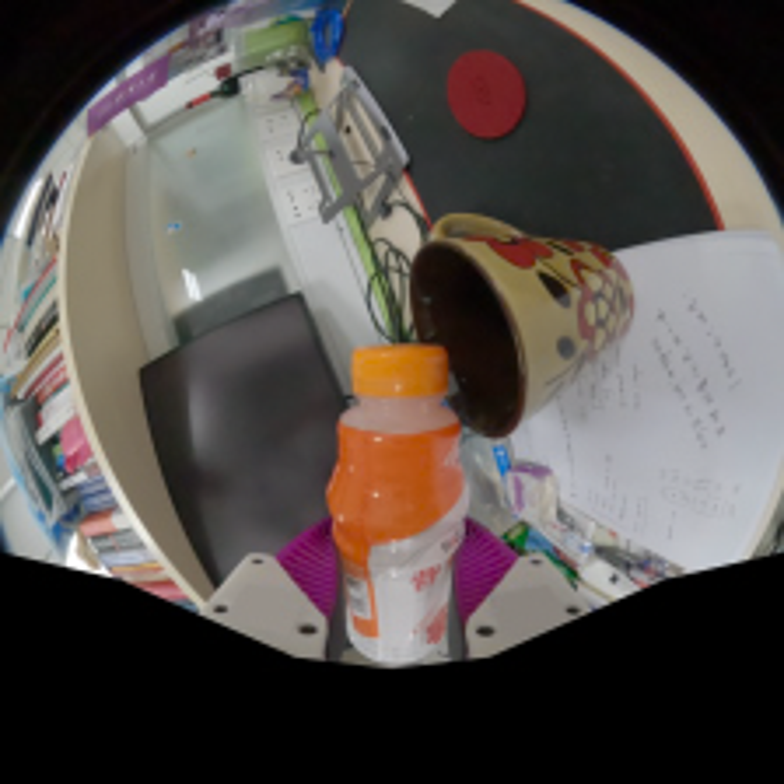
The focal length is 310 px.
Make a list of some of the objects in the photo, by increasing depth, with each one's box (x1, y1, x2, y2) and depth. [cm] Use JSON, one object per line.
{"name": "floral ceramic mug", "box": [410, 214, 634, 438], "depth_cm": 8.6}
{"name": "black monitor", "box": [140, 294, 346, 584], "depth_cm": 39.7}

